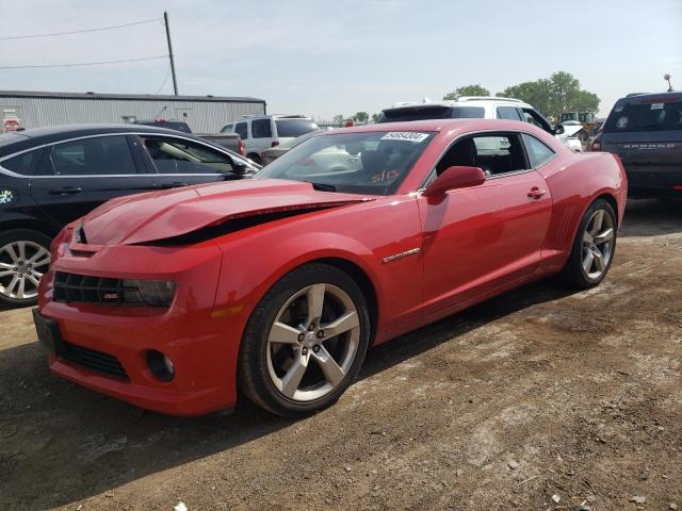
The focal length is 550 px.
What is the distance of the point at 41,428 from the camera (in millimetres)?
2740

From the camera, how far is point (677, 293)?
4.40m

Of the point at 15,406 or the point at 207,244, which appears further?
the point at 15,406

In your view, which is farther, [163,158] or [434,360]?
[163,158]

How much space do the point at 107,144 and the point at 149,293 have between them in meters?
3.25

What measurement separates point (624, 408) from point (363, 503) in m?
1.45

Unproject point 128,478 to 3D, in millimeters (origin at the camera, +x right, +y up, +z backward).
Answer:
(-906, -951, -2332)

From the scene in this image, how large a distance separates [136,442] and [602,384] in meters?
2.41

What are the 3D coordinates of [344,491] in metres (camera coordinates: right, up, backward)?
(0.01, -0.94, -2.19)

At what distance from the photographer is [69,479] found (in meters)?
2.33

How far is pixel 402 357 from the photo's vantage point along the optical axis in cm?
341

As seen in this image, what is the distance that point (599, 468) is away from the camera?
2.25m

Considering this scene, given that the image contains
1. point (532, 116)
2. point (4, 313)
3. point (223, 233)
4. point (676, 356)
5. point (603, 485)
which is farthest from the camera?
point (532, 116)

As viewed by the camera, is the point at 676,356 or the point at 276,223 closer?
the point at 276,223

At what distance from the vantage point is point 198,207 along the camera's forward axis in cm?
272

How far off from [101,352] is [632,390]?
8.74 feet

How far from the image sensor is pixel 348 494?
2.17 meters

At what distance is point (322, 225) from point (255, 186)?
74 centimetres

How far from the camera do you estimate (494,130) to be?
396 centimetres

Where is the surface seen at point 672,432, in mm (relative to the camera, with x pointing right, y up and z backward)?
(1502, -803, -2477)

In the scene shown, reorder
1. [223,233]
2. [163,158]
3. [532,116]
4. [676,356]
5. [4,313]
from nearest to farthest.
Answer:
[223,233] < [676,356] < [4,313] < [163,158] < [532,116]

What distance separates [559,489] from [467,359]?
3.99ft

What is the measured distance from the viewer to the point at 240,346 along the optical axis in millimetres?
2426
